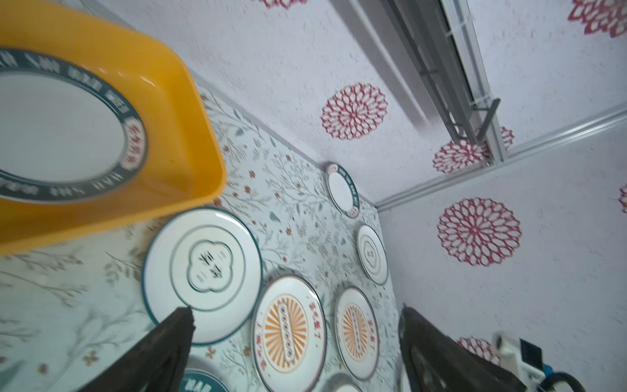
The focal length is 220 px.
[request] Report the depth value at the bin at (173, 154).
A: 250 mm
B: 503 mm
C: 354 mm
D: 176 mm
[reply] C
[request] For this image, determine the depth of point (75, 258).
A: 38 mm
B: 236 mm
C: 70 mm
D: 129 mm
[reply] B
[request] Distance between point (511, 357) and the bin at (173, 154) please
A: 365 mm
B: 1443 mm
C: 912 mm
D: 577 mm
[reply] D
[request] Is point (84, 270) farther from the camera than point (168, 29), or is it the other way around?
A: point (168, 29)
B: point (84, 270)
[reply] A
